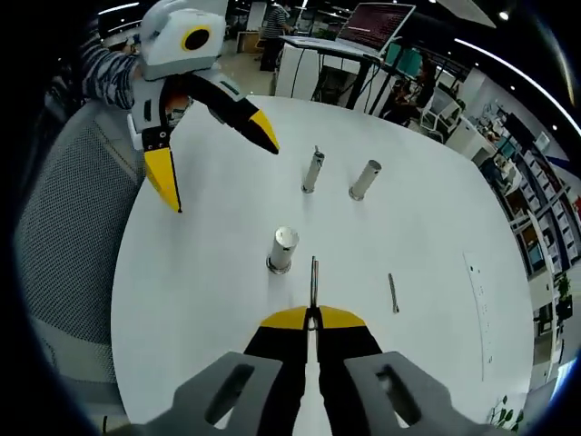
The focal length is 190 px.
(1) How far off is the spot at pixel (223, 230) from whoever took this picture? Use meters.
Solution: 0.212 meters
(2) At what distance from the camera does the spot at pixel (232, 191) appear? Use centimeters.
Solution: 24.4 centimeters
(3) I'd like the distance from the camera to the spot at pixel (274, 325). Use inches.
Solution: 3.4 inches
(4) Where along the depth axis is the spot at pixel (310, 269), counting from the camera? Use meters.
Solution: 0.211 meters
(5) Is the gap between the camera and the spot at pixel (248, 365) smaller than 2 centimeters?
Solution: no
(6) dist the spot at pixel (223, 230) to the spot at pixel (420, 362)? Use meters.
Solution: 0.309 meters
